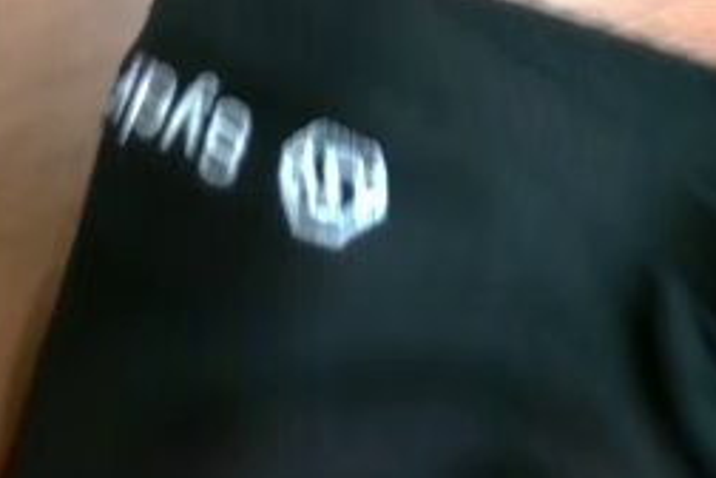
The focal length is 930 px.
Q1. From the black T-shirt at (510, 291), which vertical direction in the image leads to the small white logo at (333, 163)? Pick up or down.
1) down
2) up
A1. 2

Q2. Getting the small white logo at (333, 163) to the black T-shirt at (510, 291) means moving it which way on screen, right or left?
1) right
2) left
A2. 1

Q3. Does the width of the small white logo at (333, 163) fall short of 4cm?
1) No
2) Yes
A3. 2

